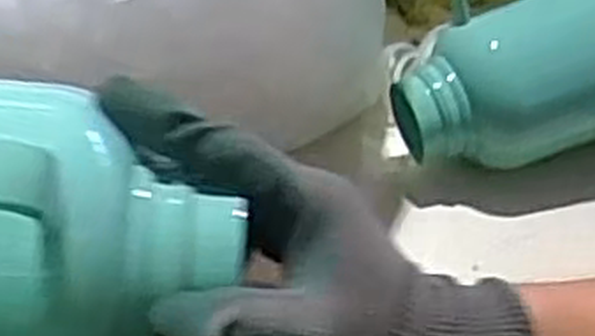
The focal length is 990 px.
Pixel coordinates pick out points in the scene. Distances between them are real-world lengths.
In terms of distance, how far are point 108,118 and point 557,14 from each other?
53.1cm

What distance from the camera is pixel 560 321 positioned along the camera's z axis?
43.2cm

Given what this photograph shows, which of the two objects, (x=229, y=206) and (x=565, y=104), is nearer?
(x=229, y=206)

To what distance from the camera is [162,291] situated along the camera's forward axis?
0.368 m

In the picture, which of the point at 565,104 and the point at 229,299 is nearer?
the point at 229,299

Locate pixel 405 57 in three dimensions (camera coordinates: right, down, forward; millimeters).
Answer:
(99, -101, 901)

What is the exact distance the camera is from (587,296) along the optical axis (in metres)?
0.449

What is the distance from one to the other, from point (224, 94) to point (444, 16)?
1.119 feet

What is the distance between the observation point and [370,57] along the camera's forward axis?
845mm

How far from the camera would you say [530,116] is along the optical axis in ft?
2.584

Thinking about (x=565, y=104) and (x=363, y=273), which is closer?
(x=363, y=273)

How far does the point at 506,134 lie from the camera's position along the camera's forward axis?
0.789 metres

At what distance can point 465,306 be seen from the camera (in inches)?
16.15

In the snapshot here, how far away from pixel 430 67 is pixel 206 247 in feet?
1.569

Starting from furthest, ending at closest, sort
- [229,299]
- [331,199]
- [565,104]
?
[565,104] > [331,199] > [229,299]

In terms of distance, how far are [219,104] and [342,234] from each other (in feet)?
1.165

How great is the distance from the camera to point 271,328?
1.191 feet

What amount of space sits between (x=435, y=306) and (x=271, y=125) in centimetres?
40.2

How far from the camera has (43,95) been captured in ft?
1.272

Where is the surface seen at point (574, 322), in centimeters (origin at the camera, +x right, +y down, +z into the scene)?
(12.1, 6.8, 43.6)

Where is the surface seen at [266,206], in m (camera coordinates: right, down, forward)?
(-0.012, 0.015, 0.384)

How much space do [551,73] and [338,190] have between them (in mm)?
438

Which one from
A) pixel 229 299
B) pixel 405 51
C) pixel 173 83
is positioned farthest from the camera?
pixel 405 51
